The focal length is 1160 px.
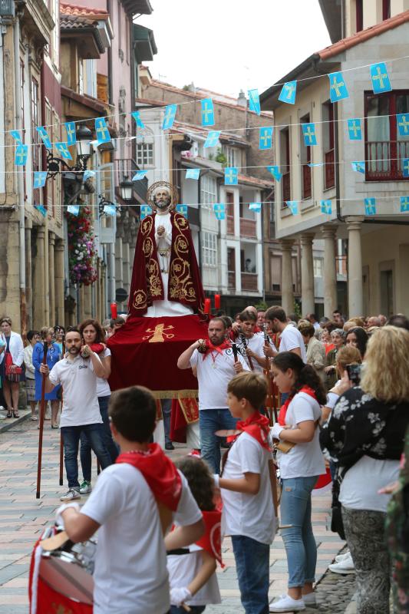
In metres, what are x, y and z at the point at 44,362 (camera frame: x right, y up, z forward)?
(-1.74, -0.60, 12.60)

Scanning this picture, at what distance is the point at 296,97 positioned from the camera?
32156mm

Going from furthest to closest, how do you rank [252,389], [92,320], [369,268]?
1. [369,268]
2. [92,320]
3. [252,389]

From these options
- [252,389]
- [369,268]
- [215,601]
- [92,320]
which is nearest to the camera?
[215,601]

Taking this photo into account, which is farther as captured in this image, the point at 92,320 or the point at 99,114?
the point at 99,114

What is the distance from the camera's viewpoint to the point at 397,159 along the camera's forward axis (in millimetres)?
28109

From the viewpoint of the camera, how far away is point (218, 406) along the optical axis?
11.4 metres

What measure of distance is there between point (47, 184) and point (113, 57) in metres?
20.3

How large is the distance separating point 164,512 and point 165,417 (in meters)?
11.0

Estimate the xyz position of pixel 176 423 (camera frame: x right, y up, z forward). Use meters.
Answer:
(-0.34, -1.43, 14.30)

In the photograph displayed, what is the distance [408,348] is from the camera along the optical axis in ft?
18.8

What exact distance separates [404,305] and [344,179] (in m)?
4.65

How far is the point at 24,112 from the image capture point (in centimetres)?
2689

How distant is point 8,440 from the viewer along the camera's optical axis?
18.5m

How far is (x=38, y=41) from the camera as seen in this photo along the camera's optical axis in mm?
28344

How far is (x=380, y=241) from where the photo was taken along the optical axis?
33031mm

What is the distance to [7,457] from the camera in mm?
16297

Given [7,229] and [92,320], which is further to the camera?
[7,229]

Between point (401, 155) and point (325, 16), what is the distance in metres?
13.0

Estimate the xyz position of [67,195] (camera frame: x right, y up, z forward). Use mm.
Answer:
(-4124, 3371, 35062)

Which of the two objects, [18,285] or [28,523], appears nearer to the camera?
[28,523]

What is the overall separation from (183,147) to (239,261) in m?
12.1

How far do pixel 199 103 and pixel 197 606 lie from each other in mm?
67315
